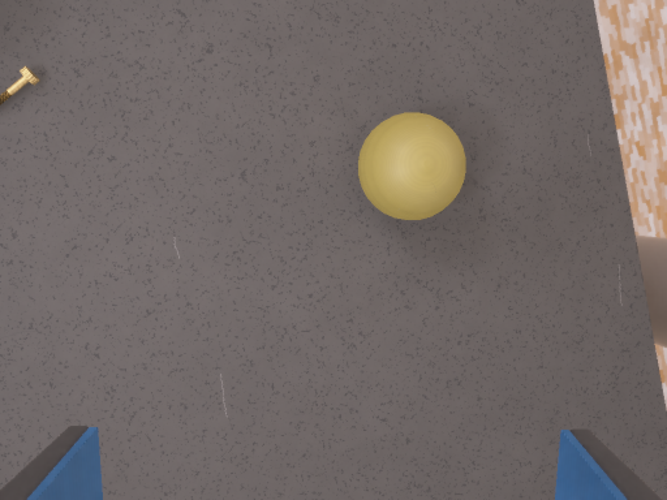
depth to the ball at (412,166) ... 210 millimetres
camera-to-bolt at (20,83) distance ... 225 millimetres
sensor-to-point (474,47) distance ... 252 millimetres
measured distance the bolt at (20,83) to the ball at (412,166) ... 158 millimetres
